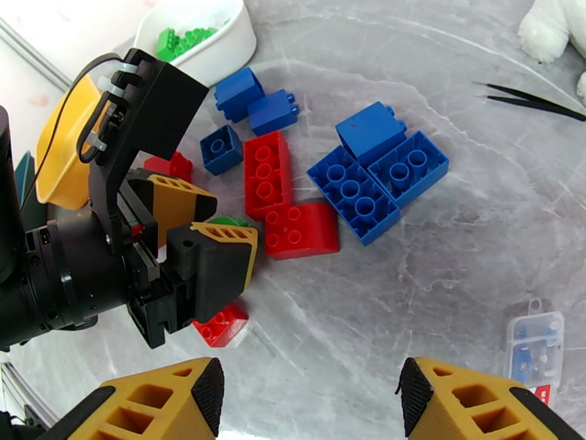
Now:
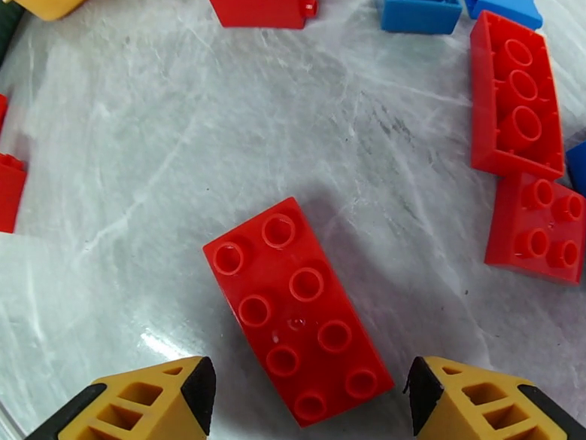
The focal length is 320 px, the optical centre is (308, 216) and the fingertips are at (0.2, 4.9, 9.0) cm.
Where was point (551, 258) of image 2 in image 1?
[282, 244]
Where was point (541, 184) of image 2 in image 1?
[270, 214]
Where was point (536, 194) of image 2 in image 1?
[267, 220]
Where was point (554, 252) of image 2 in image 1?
[284, 240]
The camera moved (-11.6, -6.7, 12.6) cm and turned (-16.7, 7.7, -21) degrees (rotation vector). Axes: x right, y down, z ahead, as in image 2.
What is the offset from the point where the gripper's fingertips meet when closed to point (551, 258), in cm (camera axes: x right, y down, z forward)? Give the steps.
Same point in image 1: (282, 244)
Lens distortion: too large to triangulate
Depth ≈ 7.9 cm
Right of the camera ≈ 7.9 cm
Down from the camera ≈ 1.4 cm
From the fingertips = (right, down, depth) − fingertips = (7.9, 1.4, 7.9) − (0.2, 4.9, 9.0) = (7.7, -3.5, -1.1) cm
Between the fingers? no
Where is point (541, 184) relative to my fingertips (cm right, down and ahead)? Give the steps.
Same point in image 1: (270, 214)
Lens distortion: too large to triangulate
Depth ≈ 7.9 cm
Right of the camera ≈ 7.4 cm
Down from the camera ≈ -1.0 cm
From the fingertips = (right, down, depth) − fingertips = (7.4, -1.0, 7.9) − (0.2, 4.9, 9.0) = (7.2, -5.9, -1.1) cm
Between the fingers? no
